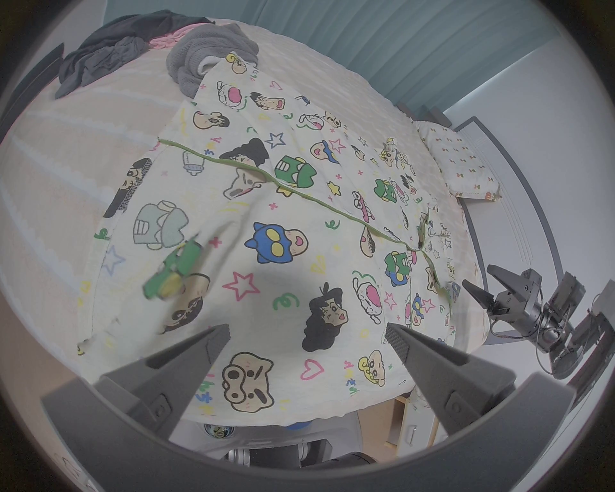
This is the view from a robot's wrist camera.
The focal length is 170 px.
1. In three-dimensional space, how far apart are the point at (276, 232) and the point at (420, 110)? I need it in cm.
Looks like 188.7 cm.
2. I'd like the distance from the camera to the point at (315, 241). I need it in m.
Maybe 0.172 m.
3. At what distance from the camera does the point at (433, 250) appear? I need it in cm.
I'd estimate 32.6 cm.
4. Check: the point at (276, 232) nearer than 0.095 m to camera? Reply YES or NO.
NO
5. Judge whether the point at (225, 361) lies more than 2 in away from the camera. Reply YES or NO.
YES
